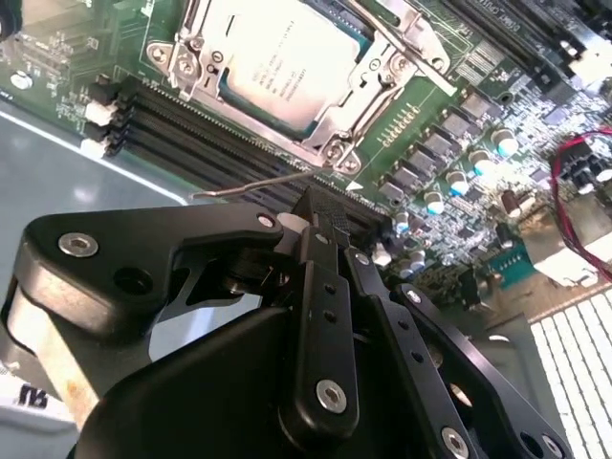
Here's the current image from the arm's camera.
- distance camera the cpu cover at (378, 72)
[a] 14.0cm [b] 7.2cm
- a
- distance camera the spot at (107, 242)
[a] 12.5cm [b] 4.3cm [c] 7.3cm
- c
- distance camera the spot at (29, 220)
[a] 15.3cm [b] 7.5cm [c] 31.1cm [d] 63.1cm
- a
